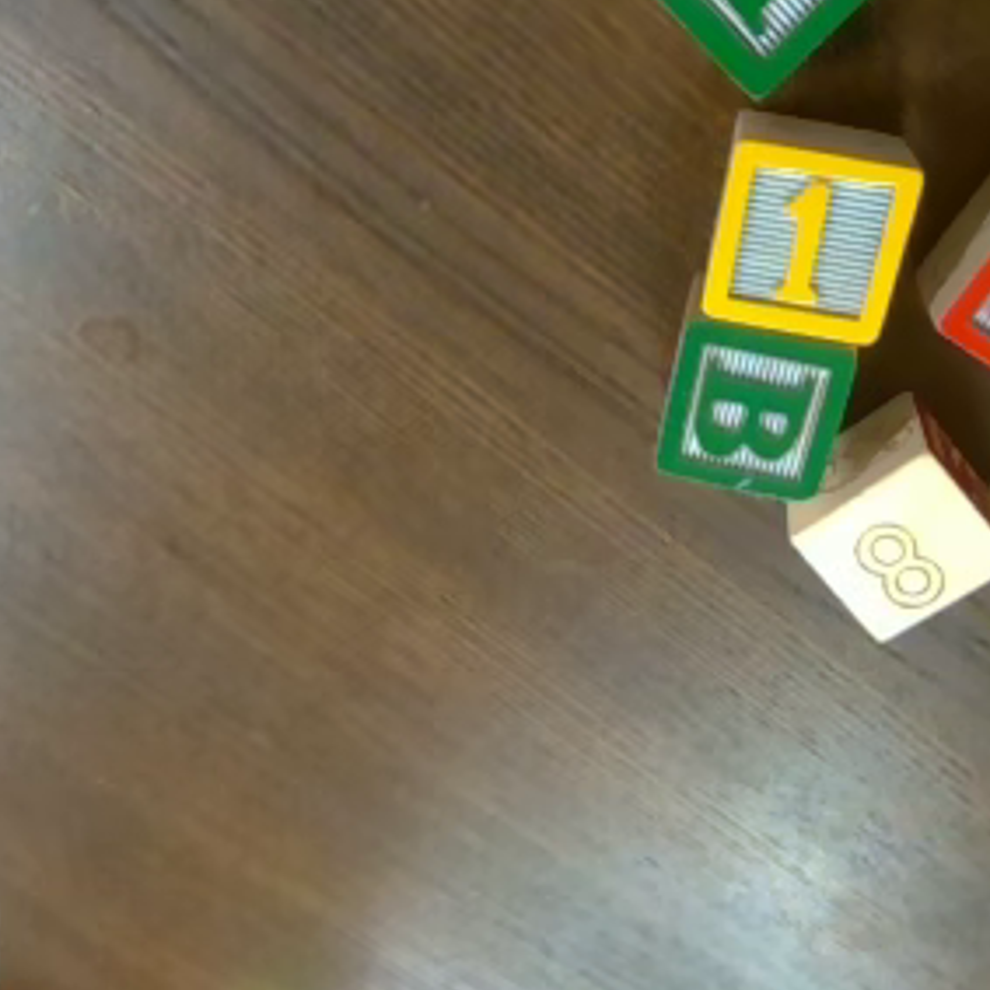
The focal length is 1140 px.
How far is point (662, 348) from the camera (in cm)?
22.9
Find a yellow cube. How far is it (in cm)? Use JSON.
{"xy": [820, 183], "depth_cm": 17.9}
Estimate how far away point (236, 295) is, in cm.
24.0
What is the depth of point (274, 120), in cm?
22.1
